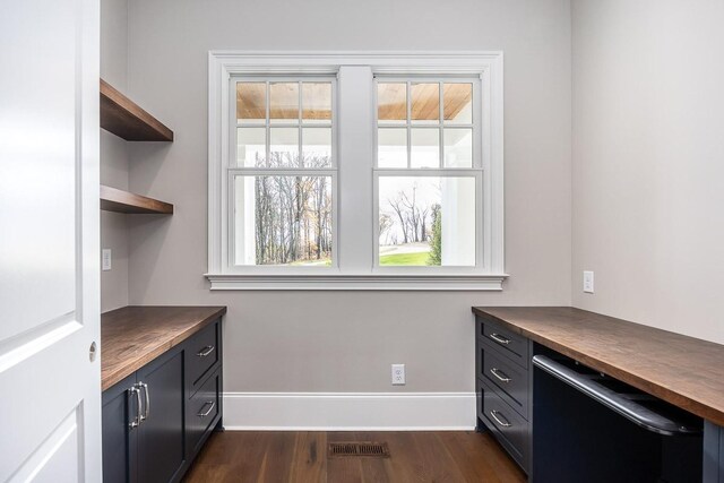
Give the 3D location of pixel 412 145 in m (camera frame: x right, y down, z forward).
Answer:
(0.34, -0.65, 2.58)

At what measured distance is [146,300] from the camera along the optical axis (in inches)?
96.7

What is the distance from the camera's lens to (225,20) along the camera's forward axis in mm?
2469

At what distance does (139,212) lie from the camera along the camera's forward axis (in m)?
2.34

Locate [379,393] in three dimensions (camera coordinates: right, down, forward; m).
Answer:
(0.11, 0.98, 2.47)

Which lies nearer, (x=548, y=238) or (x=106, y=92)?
(x=106, y=92)

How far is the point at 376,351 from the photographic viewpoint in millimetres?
2492

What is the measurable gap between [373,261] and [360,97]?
1.08 metres

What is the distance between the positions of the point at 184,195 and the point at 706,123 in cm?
274

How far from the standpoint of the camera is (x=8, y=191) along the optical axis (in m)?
0.65

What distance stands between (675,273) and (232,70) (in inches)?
107

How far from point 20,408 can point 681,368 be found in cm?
172

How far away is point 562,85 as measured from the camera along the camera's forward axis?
2523mm

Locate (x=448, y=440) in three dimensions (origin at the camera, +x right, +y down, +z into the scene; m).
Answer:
(0.53, 1.21, 2.32)

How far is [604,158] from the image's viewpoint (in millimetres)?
2203

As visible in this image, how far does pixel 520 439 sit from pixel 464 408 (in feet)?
2.00

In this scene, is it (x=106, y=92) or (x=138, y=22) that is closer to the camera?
(x=106, y=92)

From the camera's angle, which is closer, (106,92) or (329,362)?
(106,92)

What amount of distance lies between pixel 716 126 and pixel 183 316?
269cm

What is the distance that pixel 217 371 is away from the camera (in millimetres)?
2361

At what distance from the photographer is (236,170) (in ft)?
8.32
